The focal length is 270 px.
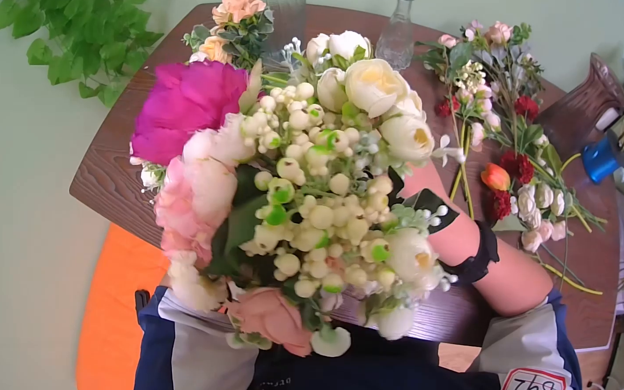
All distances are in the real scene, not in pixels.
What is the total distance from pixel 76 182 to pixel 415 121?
59.8cm

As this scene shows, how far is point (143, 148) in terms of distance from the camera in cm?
16.8

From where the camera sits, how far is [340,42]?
5.83 inches

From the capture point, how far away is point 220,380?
211 mm

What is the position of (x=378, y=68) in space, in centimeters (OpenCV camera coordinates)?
(3.5, -6.6, 12.7)

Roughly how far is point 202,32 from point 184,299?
321mm

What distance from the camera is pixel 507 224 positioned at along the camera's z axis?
30.5 cm

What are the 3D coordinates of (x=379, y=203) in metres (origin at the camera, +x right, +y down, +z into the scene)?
(0.033, 0.004, 0.129)

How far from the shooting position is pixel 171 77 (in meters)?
0.153

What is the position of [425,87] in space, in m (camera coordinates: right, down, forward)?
(0.206, -0.193, 0.428)

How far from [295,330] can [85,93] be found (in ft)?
2.195

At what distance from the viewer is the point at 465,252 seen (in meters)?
0.226

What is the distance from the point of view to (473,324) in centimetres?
28.9

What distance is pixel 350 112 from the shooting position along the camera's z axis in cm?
14.7

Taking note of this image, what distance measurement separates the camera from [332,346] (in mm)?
129

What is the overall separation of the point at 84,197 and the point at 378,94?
21.15 inches
